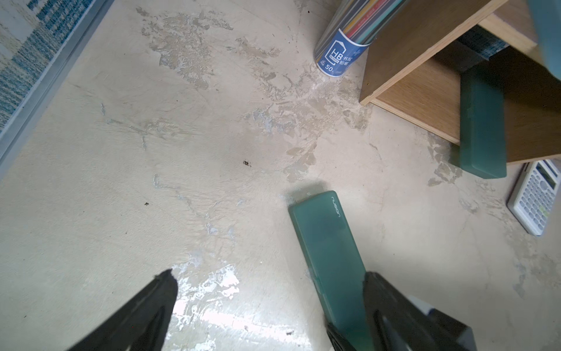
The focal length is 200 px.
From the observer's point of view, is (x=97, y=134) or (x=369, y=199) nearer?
(x=97, y=134)

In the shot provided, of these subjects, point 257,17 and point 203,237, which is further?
point 257,17

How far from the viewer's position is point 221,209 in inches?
10.18

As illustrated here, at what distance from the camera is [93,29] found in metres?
0.263

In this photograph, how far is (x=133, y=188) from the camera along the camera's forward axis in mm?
239

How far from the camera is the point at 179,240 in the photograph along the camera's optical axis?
0.240 meters

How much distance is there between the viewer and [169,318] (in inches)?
3.49

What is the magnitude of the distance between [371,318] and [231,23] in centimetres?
37.9

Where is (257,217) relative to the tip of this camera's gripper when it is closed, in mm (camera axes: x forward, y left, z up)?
(172, 19, -10)

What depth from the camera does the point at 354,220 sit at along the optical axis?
0.988ft

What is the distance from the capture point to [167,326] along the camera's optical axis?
86mm

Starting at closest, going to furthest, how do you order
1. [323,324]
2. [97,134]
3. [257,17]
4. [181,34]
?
[97,134] → [323,324] → [181,34] → [257,17]

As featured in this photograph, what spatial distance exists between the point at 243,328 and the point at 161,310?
0.202m

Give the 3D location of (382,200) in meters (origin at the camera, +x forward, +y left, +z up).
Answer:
(0.320, -0.180, -0.045)

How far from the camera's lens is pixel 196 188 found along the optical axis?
25.6 cm

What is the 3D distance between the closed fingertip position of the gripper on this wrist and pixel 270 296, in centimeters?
18.7

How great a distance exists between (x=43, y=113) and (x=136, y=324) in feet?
0.983

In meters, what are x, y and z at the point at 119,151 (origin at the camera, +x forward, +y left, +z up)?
(0.242, 0.188, 0.022)

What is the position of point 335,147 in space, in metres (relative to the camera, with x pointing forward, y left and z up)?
(0.317, -0.104, 0.034)

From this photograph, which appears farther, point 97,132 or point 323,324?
point 323,324

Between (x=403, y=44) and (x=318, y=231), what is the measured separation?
0.274m

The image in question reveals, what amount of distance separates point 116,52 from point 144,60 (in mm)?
34

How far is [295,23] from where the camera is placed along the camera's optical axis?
34.6 centimetres

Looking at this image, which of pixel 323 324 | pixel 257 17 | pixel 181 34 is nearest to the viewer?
pixel 323 324

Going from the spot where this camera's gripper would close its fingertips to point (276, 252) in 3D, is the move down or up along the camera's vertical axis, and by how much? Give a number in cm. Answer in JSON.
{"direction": "down", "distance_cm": 5.3}

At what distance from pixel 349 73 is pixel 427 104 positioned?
152 mm

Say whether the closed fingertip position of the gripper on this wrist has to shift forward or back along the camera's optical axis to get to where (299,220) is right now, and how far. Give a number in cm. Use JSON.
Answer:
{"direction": "forward", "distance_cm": 15.9}
